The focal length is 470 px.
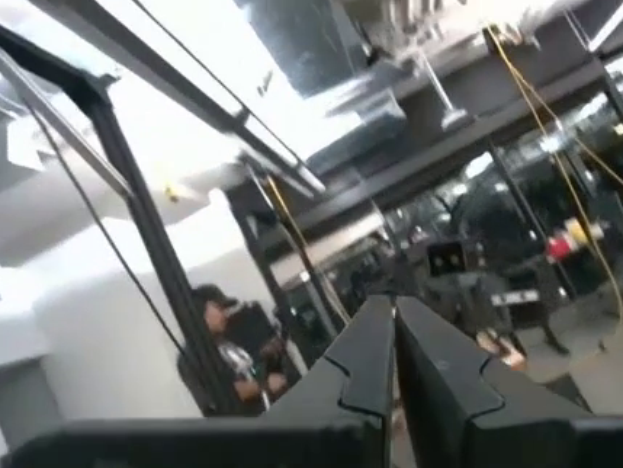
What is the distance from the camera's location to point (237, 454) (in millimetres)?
35

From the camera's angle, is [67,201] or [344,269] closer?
[67,201]

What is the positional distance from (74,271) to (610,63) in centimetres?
537.8

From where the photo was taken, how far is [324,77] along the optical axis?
318.0 cm

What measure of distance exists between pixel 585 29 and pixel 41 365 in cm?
597.6

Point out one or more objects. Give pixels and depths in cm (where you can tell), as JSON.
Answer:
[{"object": "person", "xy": [222, 337]}, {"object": "yellow cable", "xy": [562, 169]}, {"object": "slanted black bar", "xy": [154, 228], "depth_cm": 83.8}, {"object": "small dark box", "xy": [445, 259], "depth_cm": 51.5}]

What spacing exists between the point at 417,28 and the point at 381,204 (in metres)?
1.881

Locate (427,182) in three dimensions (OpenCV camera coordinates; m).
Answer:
(1.201, -0.531, 4.789)

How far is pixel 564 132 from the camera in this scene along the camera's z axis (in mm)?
4292

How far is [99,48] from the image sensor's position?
63.05 inches

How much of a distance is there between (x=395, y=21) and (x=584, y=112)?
2194mm

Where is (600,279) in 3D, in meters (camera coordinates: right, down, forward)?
(2.674, 0.424, 4.123)

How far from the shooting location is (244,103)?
8.135 feet

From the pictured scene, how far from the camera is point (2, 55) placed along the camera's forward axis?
71.0 centimetres

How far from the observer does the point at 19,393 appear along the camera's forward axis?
417.4cm

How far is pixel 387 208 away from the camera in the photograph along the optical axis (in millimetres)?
4942

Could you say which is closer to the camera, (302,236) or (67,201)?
(67,201)

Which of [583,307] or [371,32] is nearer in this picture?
[371,32]
